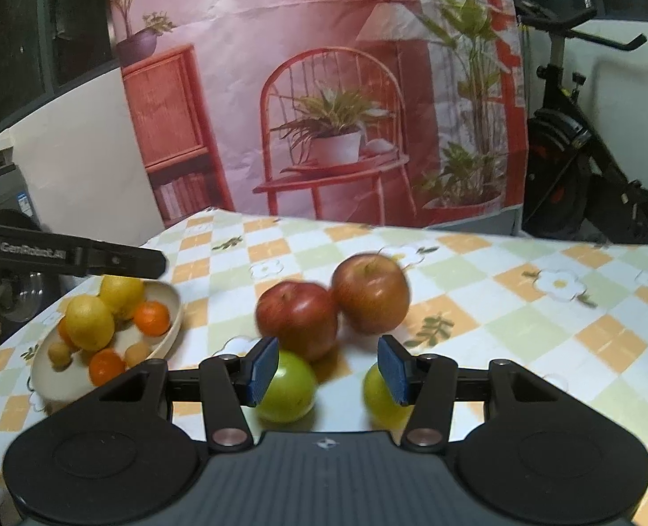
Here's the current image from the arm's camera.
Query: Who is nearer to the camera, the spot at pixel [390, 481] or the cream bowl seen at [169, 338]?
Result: The spot at pixel [390, 481]
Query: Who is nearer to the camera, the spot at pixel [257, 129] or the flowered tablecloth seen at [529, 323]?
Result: The flowered tablecloth seen at [529, 323]
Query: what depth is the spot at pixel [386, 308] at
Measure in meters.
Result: 0.231 meters
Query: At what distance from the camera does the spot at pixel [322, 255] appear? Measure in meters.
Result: 0.398 meters
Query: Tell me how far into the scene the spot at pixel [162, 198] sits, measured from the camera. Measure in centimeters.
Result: 80.4 centimeters
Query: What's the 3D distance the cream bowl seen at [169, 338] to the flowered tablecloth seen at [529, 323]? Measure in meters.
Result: 0.301 meters
